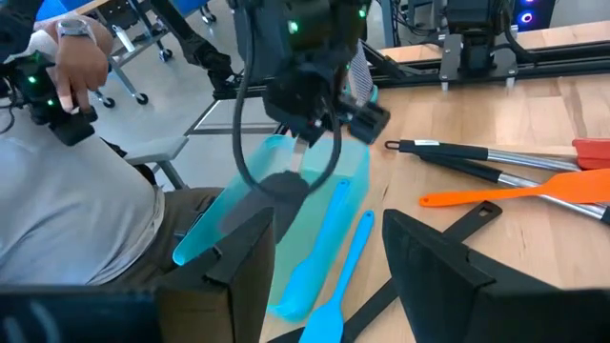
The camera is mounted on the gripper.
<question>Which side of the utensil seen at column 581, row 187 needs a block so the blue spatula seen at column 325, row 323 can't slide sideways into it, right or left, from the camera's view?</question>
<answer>left</answer>
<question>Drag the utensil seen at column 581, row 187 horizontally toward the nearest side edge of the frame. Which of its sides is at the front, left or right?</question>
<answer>right</answer>
